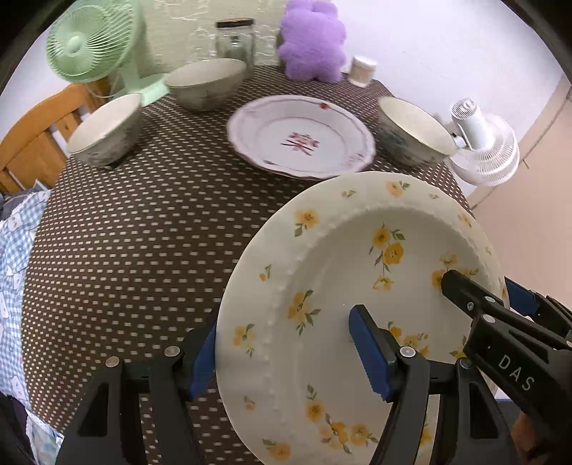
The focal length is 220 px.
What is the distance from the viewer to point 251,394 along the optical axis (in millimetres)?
81

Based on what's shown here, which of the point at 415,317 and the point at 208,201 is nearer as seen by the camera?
the point at 415,317

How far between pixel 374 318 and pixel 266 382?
75 millimetres

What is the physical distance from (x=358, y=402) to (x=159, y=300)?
0.563 feet

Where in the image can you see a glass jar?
(235,39)

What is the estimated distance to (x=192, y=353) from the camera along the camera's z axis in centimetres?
7.2

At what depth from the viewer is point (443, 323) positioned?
12.0 centimetres

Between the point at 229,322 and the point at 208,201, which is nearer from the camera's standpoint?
the point at 229,322

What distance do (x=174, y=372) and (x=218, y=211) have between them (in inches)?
6.53

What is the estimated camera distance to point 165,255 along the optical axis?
0.601 feet

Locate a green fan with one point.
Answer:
[82,47]

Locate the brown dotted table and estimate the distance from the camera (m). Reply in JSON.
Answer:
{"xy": [142, 233], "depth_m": 0.187}

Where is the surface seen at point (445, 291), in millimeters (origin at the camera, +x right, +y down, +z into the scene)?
(106, 29, 117)

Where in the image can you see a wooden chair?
[32,140]

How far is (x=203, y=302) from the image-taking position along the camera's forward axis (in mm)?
168

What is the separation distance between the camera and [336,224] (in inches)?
4.32

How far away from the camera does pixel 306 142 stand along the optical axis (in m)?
0.25

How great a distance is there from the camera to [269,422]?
0.08 m

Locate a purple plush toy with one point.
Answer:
(311,39)

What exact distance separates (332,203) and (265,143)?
0.17 meters

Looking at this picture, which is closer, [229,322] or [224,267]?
[229,322]

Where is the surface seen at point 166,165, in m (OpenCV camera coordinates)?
(-0.149, -0.101, 0.225)

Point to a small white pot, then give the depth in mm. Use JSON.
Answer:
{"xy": [361, 70], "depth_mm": 336}
